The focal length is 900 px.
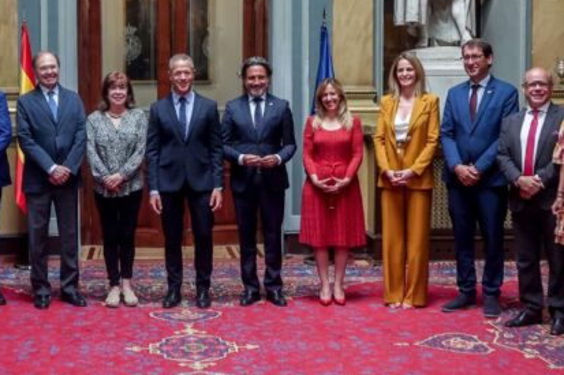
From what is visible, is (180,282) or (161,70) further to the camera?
(161,70)

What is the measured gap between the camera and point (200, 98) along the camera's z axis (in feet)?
19.7

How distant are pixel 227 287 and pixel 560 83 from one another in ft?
12.0

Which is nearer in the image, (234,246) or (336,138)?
(336,138)

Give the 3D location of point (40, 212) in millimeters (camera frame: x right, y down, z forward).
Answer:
(-1640, 169, 5948)

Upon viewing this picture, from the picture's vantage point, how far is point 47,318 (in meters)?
5.57

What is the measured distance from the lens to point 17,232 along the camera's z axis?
7486 millimetres

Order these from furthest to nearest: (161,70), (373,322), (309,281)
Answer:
(161,70), (309,281), (373,322)

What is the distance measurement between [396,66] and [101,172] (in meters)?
2.15

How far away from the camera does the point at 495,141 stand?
606 cm

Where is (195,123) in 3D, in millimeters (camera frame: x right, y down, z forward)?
(-573, -425, 5896)

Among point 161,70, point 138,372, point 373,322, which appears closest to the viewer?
point 138,372

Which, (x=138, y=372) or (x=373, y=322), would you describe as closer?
(x=138, y=372)

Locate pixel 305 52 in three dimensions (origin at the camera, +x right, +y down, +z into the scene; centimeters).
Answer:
(20, -120, 799)

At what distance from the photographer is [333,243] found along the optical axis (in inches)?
243

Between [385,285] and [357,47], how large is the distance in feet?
8.53

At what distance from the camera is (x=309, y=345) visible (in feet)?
16.8

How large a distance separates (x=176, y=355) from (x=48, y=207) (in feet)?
5.47

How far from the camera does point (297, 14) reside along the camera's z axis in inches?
314

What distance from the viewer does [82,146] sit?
235 inches

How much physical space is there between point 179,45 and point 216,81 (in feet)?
1.61

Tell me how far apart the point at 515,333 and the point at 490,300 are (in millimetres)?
509

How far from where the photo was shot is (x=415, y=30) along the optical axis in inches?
329
